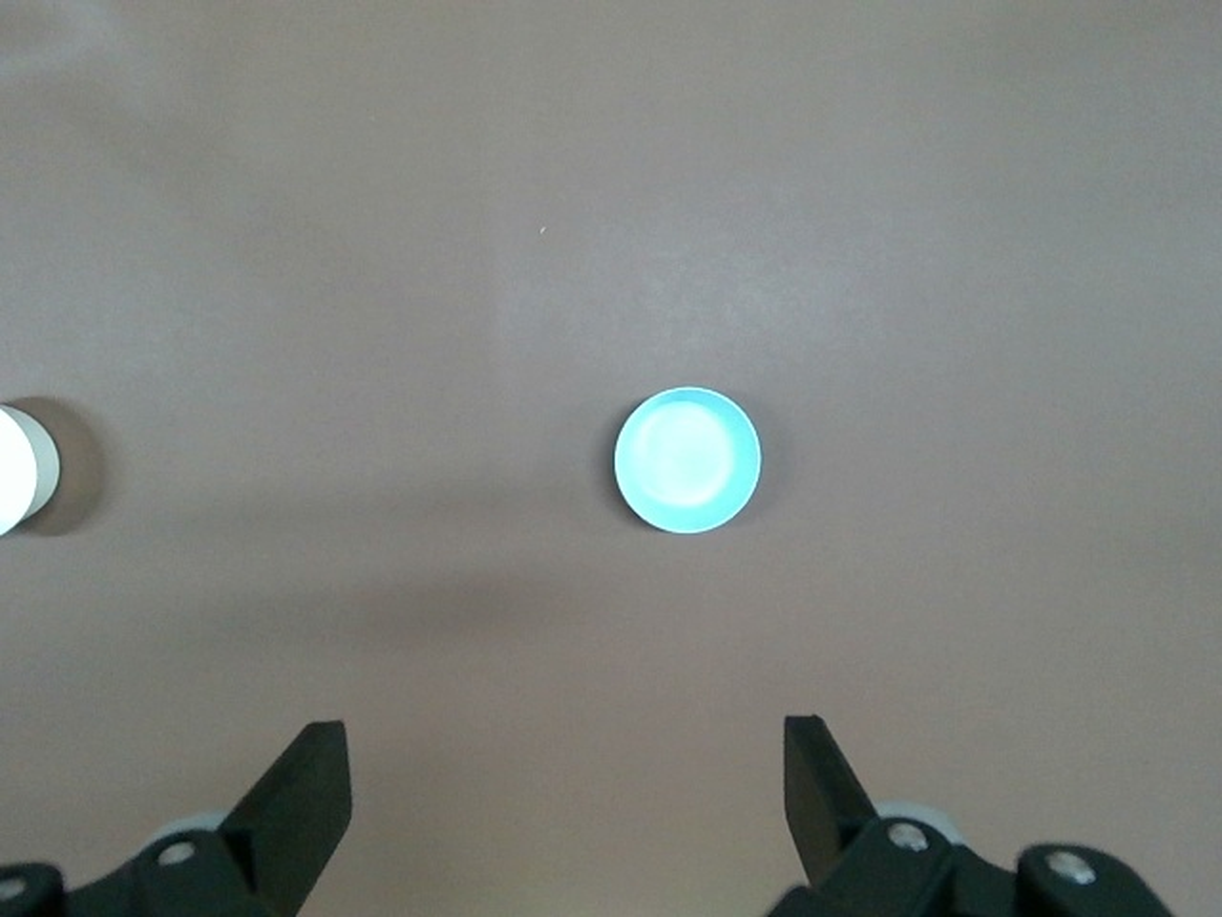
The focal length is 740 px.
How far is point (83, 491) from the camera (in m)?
0.640
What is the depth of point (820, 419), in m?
0.651
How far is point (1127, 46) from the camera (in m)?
0.620
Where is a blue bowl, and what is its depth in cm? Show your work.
Pixel: (690, 444)
Endpoints: (615, 460), (760, 460)
Size in pixels = 760 - 615 = 145 px
Actual size ≈ 12.3 cm
Depth = focal length · actual size / size in pixels = 740 · 12.3 / 145 = 62.8 cm
